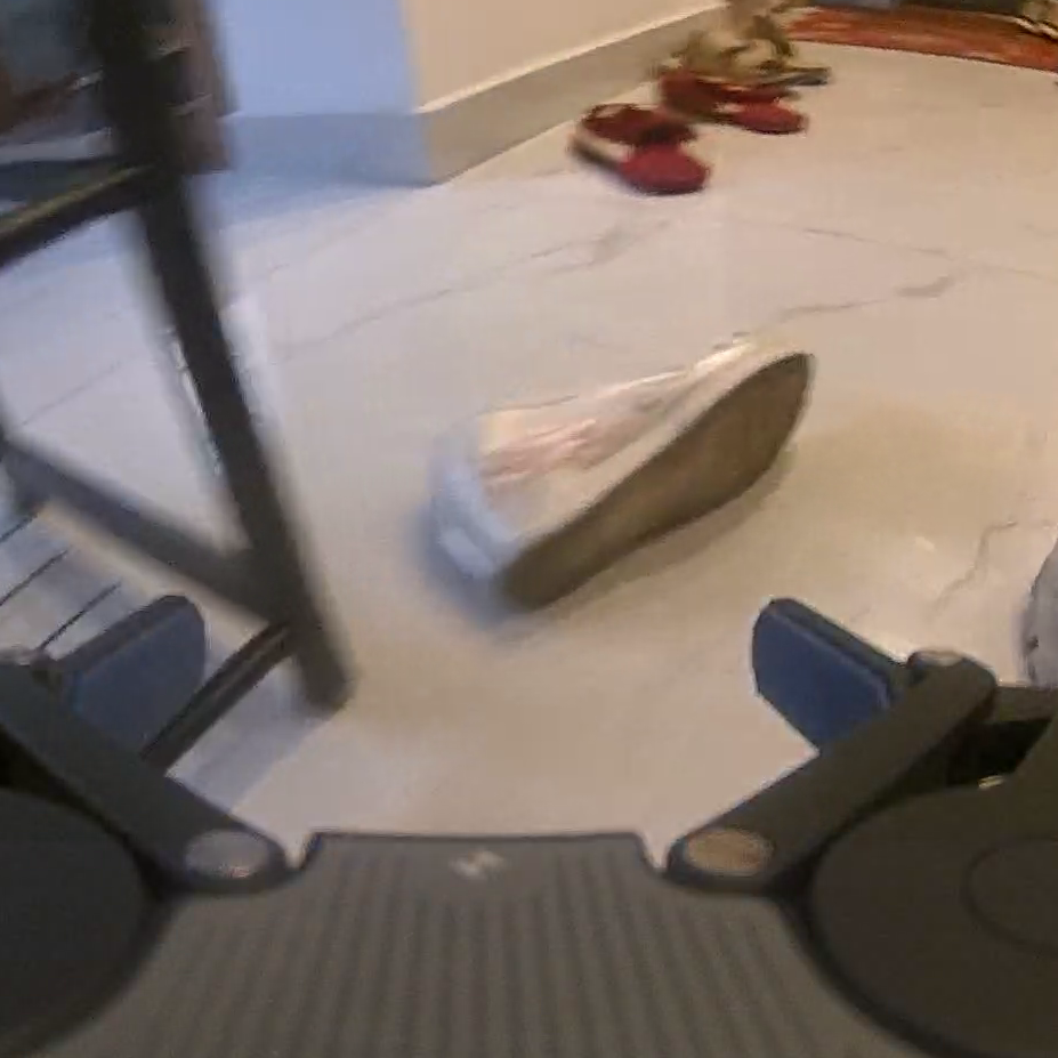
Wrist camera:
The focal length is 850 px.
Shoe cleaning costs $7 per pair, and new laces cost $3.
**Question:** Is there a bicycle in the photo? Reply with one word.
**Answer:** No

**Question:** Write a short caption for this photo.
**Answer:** Gripper approaching footwear on the floor

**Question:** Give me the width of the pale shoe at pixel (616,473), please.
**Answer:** roughly 82 mm

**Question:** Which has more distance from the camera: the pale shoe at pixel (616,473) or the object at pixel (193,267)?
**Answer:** The more distant is the pale shoe.

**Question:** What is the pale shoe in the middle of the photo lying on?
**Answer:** It is lying on a light-coloured floor with thin, vein-like lines.

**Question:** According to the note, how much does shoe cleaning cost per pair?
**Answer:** Shoe cleaning costs $7 per pair.

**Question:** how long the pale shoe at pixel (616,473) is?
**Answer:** That's around 232 mm.

